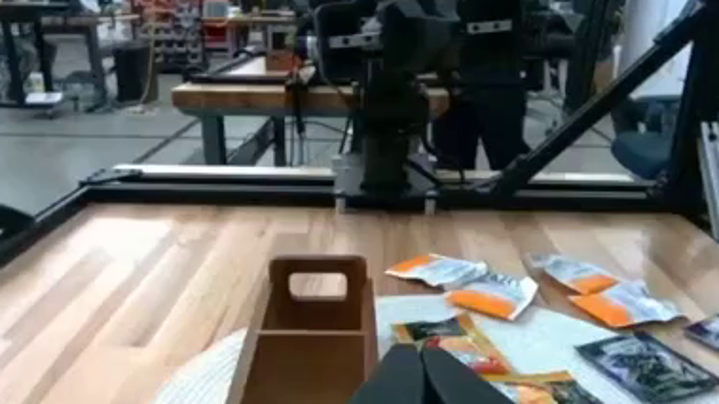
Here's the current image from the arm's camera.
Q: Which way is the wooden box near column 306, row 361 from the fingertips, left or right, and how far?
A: Should be 5.2 cm left.
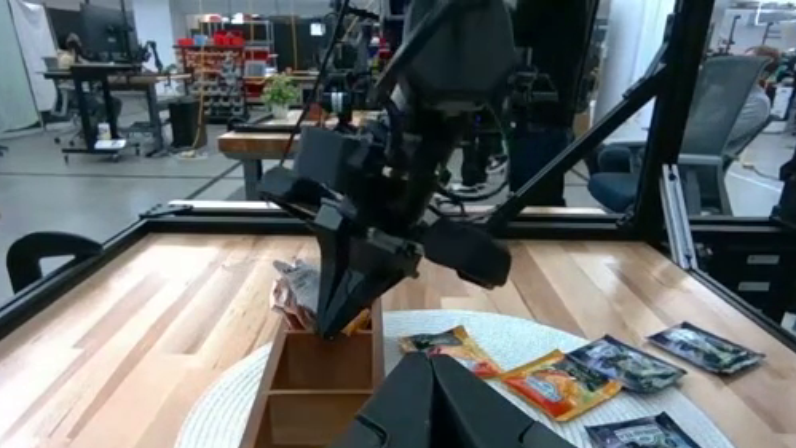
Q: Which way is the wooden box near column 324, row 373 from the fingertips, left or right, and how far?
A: Should be 5.9 cm left.
